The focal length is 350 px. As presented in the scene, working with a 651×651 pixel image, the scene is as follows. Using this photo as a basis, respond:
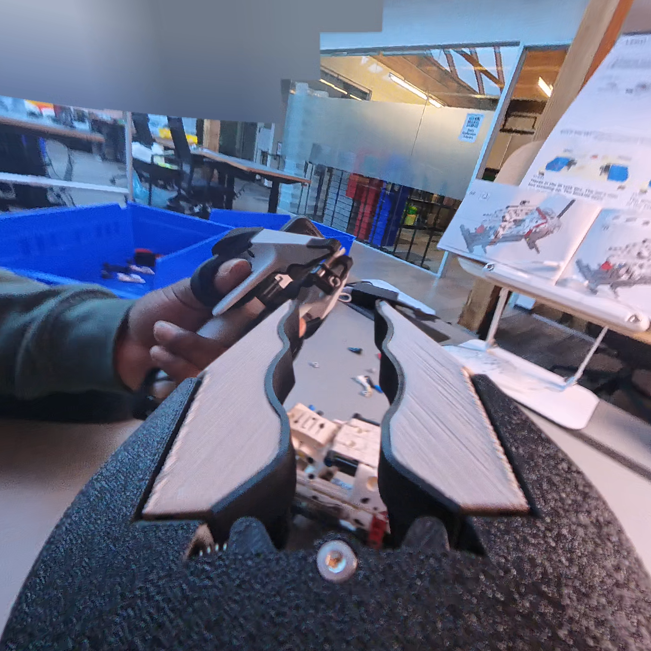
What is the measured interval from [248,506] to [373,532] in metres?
0.177

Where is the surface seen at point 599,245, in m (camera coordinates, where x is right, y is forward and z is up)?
(0.371, 0.455, 0.107)

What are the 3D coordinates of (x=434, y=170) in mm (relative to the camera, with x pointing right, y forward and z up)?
(1373, 4343, 1918)

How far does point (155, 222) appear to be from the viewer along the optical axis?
27.04 inches

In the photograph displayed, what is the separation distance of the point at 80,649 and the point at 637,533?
45.1 centimetres

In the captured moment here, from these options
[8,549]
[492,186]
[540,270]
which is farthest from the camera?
[492,186]

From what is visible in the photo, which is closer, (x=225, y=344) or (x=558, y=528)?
(x=558, y=528)

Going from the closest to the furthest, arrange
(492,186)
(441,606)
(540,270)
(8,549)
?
(441,606) → (8,549) → (540,270) → (492,186)

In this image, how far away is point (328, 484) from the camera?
215mm

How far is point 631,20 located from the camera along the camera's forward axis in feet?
9.264

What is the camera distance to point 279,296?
23.4cm

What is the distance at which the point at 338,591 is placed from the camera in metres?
0.049

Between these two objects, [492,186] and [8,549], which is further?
[492,186]

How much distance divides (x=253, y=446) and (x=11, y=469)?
0.969ft

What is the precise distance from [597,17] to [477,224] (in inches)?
98.99

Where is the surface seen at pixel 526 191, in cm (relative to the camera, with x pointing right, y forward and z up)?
(30.9, 52.4, 20.4)

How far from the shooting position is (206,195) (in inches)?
141.19

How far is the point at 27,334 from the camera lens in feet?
0.848

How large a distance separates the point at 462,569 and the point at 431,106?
5.137 meters

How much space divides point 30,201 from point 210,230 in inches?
113.23

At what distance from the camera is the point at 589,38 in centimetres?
202.3

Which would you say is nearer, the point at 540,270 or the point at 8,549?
the point at 8,549

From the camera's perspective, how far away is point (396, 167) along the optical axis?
473.7 centimetres
